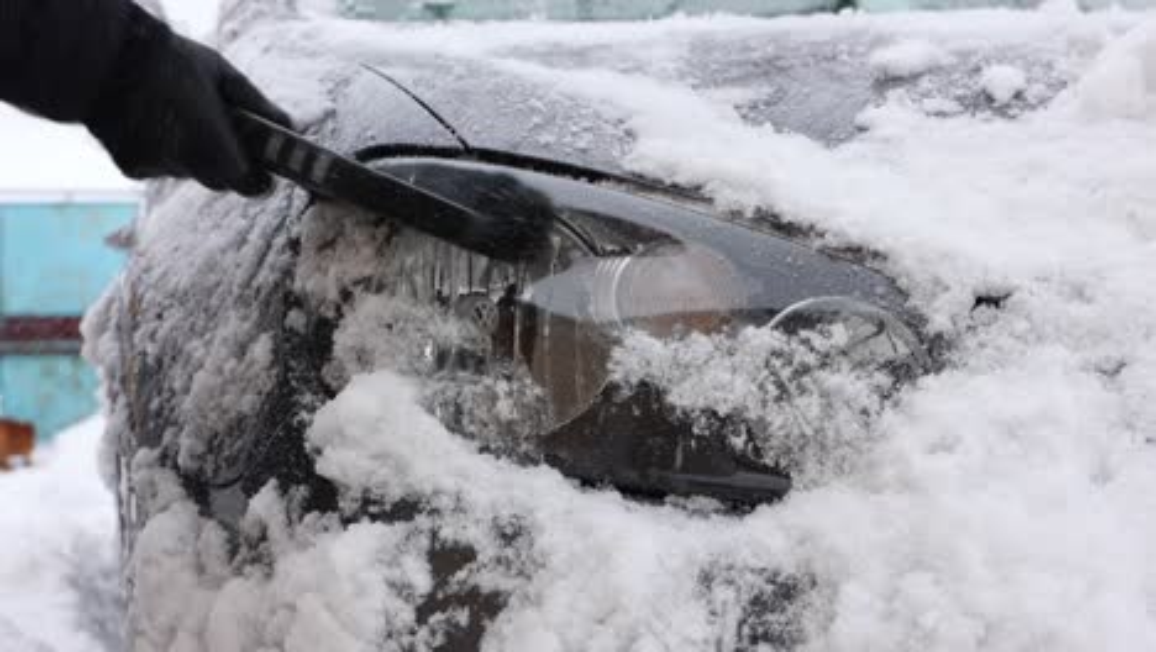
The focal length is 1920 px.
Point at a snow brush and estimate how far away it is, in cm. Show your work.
Position in the image: (403, 201)
Endpoints: (243, 142), (547, 238)
Apparent size = sqrt((547 - 243)**2 + (238 - 142)**2) = 319 px
Real size ~ 29.0 cm
Depth = focal length * real size / apparent size = 1920 * 29.0 / 319 = 174.5 cm
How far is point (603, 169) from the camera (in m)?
1.770
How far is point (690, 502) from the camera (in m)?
1.653
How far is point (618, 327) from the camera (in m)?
1.684
